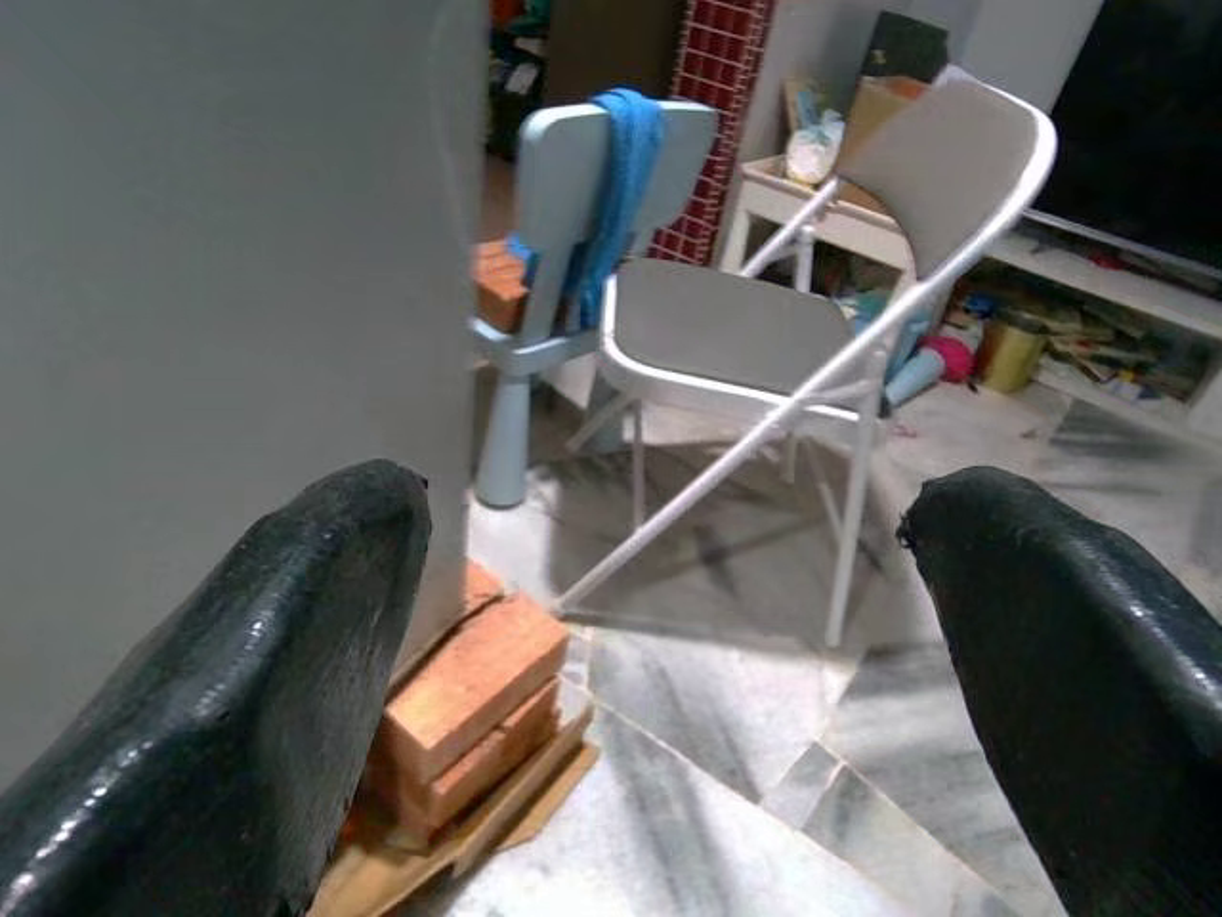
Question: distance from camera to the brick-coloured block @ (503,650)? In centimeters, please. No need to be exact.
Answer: Roughly 83 centimeters from the viewpoint.

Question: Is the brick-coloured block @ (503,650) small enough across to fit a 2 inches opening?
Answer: no

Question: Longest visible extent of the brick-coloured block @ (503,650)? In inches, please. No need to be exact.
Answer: Approximately 9 inches.

